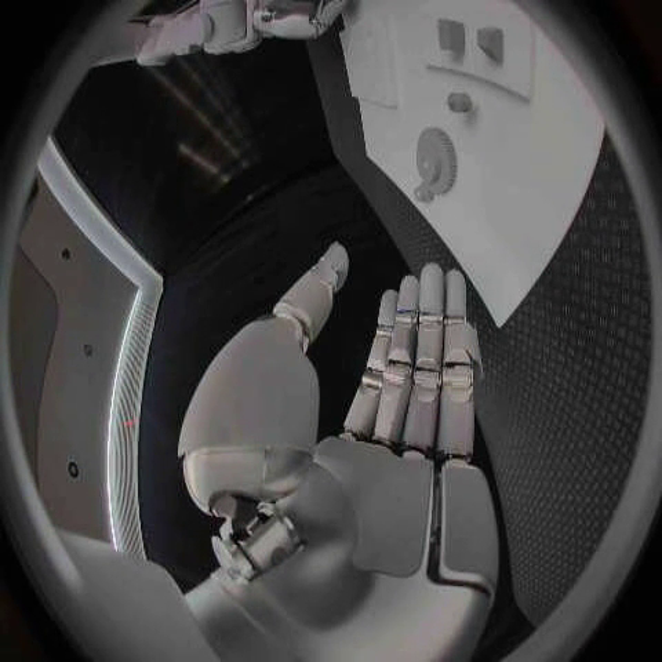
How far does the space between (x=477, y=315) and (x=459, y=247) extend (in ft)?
0.234

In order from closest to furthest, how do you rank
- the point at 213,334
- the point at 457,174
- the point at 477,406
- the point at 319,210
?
the point at 457,174 → the point at 477,406 → the point at 213,334 → the point at 319,210

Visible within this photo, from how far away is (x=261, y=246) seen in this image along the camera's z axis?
4.430 ft

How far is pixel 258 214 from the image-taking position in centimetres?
152.7

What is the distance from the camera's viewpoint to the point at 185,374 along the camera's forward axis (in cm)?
106.0

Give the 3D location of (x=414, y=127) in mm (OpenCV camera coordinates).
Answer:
(100, -203, 171)

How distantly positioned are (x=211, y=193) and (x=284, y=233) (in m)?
0.731

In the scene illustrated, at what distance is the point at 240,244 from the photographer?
1.415 metres

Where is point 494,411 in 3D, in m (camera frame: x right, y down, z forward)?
(0.222, 0.090, 0.196)

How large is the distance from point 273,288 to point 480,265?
1157 millimetres

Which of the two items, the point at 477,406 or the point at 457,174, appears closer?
the point at 457,174

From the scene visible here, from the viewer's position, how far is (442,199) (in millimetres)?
189

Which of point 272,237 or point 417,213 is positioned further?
point 272,237

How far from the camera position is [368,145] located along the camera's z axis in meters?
0.334

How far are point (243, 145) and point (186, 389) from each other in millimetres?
1447

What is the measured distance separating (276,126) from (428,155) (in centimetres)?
142.2

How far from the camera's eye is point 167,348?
3.879ft

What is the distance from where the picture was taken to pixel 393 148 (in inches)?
9.62

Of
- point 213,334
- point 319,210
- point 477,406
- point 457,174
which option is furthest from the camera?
point 319,210

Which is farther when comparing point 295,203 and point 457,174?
point 295,203

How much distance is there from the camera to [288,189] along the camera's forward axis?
157.6cm

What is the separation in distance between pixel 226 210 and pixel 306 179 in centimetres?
78.9

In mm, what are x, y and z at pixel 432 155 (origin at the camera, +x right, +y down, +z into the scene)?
(103, -147, 150)
